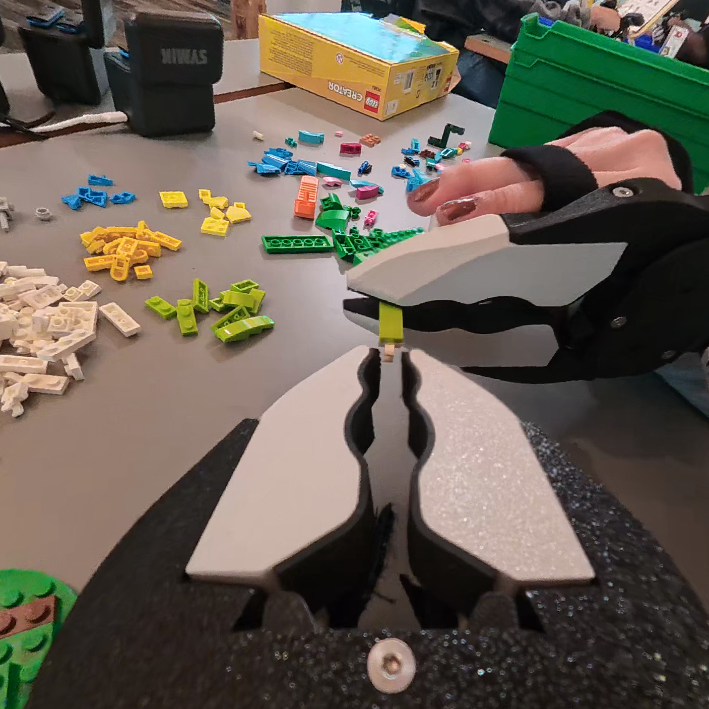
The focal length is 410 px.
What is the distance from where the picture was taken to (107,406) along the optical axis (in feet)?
0.621

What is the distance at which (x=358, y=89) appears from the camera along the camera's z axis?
540mm

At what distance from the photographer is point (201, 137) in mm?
410

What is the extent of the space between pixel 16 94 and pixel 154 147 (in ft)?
0.437

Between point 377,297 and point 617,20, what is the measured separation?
2303 mm

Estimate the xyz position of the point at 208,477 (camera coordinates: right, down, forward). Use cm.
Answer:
(-2.8, 2.4, 8.0)

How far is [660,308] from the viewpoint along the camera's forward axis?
14.6cm

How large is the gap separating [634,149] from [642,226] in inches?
2.31

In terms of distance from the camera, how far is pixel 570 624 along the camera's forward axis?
0.171 feet

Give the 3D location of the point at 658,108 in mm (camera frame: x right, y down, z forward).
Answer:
(359, -287, 472)

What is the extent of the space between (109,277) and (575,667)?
10.89 inches

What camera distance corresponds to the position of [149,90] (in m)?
0.359

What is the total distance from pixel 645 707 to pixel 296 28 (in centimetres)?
67.2

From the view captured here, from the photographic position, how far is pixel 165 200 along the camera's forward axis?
12.30 inches

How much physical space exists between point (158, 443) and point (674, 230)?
20.9cm

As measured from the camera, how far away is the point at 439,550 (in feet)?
0.212

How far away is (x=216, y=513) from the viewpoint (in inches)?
2.85

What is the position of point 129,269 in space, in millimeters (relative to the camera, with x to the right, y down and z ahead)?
(-132, -48, 259)
